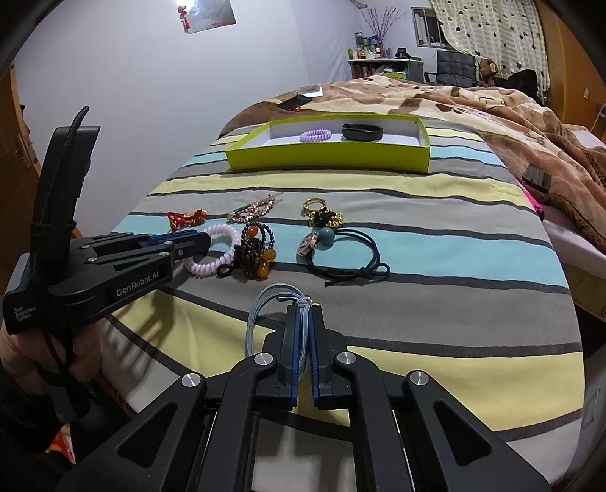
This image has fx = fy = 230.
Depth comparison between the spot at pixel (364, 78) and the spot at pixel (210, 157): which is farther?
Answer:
spot at pixel (364, 78)
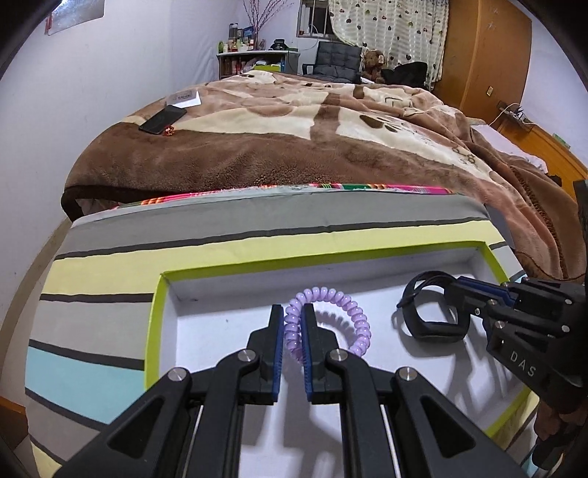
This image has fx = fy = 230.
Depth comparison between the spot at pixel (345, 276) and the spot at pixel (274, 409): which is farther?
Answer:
spot at pixel (345, 276)
